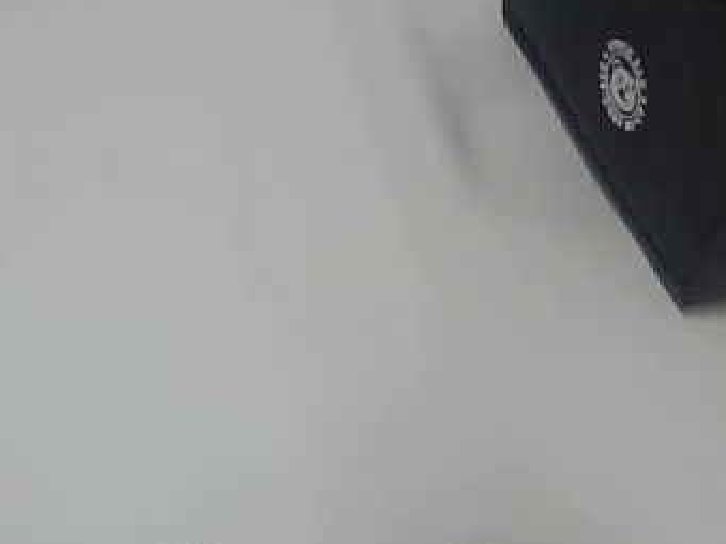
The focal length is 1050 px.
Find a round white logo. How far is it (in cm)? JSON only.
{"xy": [622, 71], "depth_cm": 41.9}
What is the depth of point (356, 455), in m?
0.409
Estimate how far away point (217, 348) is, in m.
0.452
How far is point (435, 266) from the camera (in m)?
0.455
